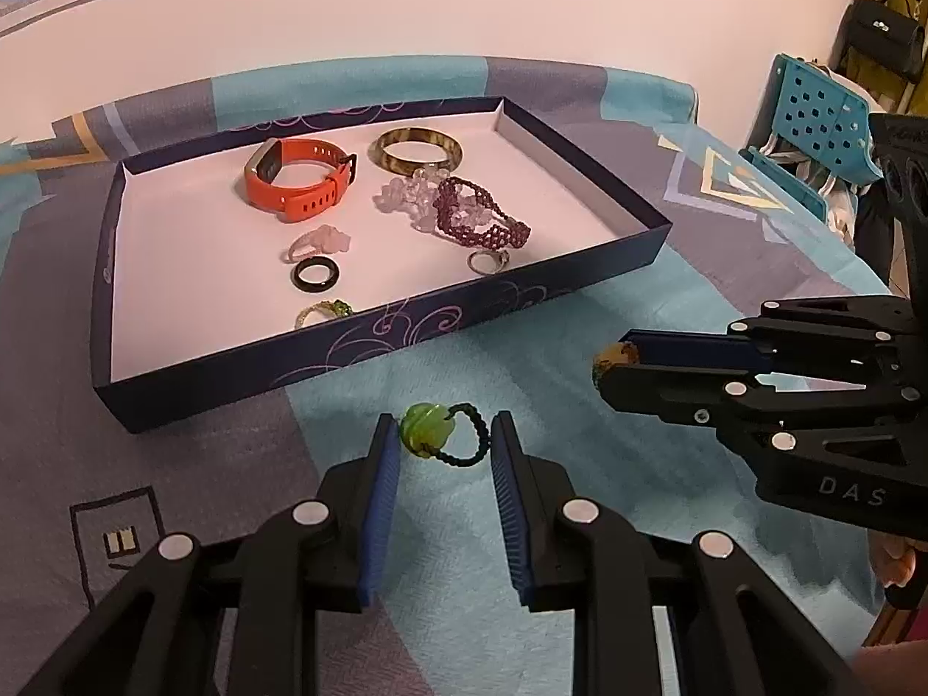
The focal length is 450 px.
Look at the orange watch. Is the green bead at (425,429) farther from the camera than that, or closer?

Closer.

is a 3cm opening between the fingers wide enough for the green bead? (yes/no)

Yes.

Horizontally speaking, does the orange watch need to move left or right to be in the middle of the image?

Right.

